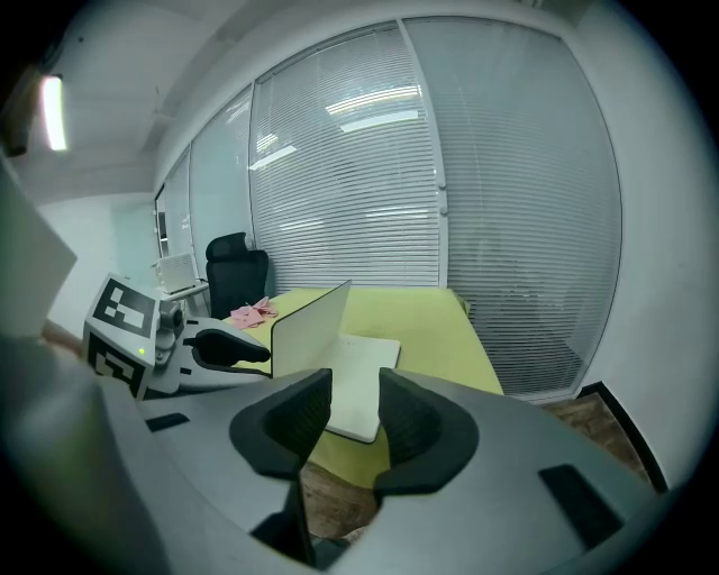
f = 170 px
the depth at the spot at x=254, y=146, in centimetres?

approx. 80.0 cm

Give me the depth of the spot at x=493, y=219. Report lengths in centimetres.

approx. 56.2 cm

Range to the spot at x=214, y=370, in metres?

approx. 0.131 m

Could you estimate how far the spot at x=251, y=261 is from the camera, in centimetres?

approx. 91.0 cm

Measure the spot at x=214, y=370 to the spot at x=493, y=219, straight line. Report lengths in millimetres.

approx. 890 mm

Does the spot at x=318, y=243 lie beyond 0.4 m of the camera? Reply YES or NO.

YES

